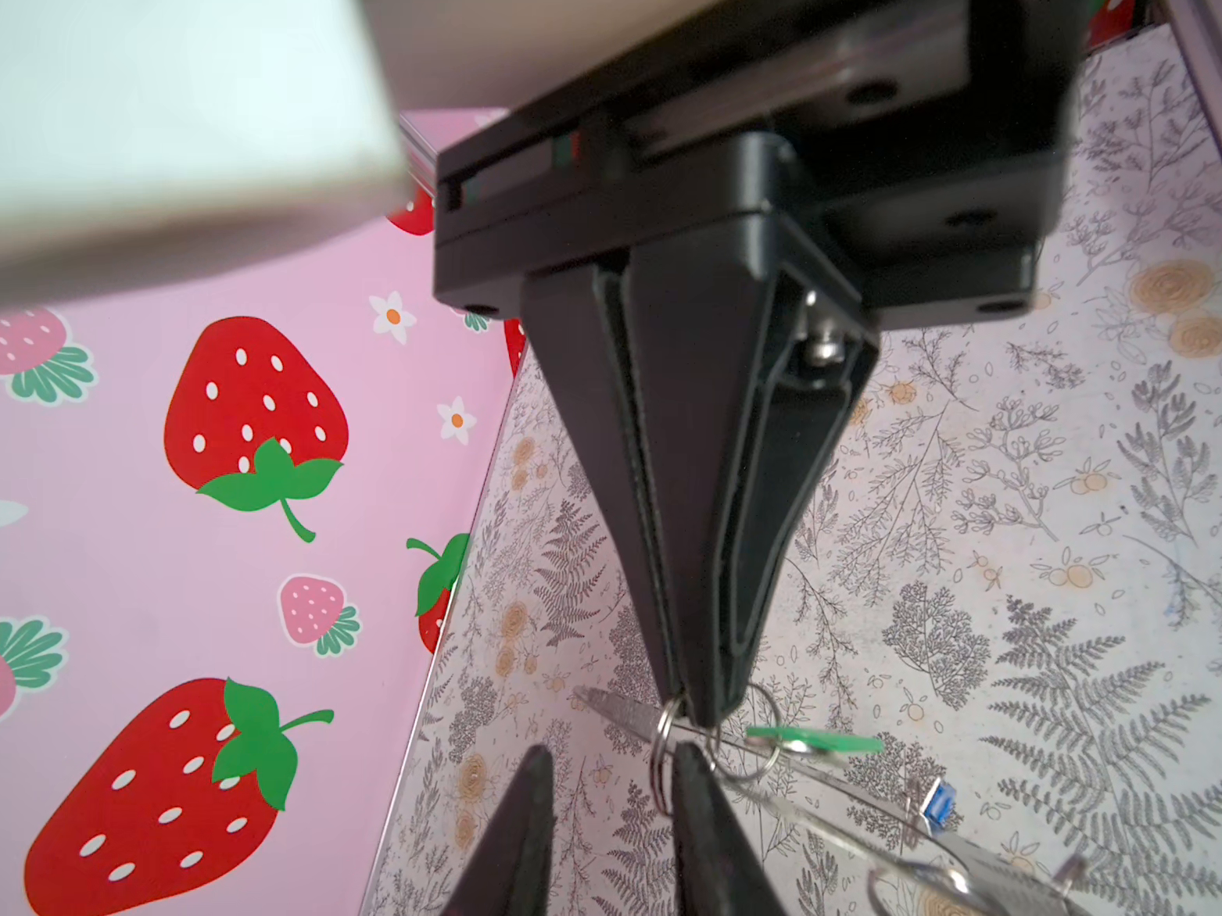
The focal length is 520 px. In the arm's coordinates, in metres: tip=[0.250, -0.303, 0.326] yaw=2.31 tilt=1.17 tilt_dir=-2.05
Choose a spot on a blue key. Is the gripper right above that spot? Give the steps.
Blue key: at (935, 803)
Where the gripper would land: (950, 813)
Error right in the image ≈ -0.007 m
Error up in the image ≈ 0.005 m
Image right, in the arm's axes = (cos(yaw), sin(yaw)) = (cos(2.31), sin(2.31)) = (-0.674, 0.739)
Image up, in the arm's axes = (-sin(yaw), cos(yaw)) = (-0.739, -0.674)
Move = error right · image right + error up · image up = -0.007 · (-0.674, 0.739) + 0.005 · (-0.739, -0.674) = (0.001, -0.009) m
Target = tip + move = (0.250, -0.303) + (0.001, -0.009) = (0.251, -0.312) m
Length of the move = √(0.001² + (-0.009)²) = 0.009 m
Lined up (within 0.02 m)? 0.009 < 0.02, so yes
